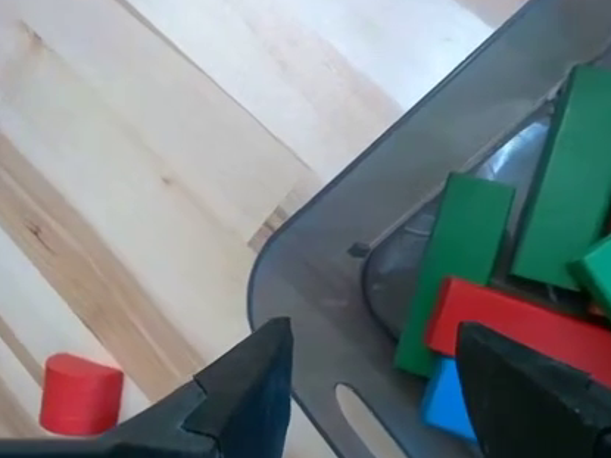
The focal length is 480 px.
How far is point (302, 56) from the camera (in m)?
0.203
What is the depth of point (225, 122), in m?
0.214
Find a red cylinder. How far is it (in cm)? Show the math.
Pixel: (81, 393)
Edges: (41, 390), (120, 400)
Apparent span = √((120 − 41)² + (400 − 390)²) = 80 px
Actual span ≈ 3.5 cm
Distance from the camera = focal length × actual span ÷ apparent span = 480 × 3.5 ÷ 80 = 21.0 cm
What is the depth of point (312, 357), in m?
0.203
